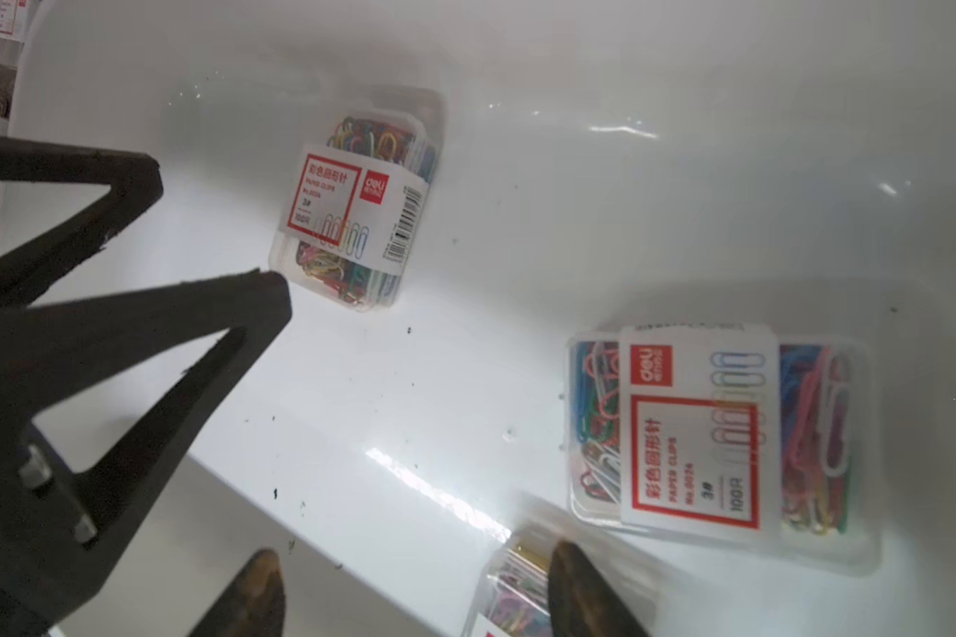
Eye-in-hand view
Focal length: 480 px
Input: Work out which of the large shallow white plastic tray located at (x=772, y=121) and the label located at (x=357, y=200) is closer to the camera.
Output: large shallow white plastic tray
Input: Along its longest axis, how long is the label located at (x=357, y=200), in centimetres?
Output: 5.0
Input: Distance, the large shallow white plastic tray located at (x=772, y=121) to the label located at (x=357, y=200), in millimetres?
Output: 128
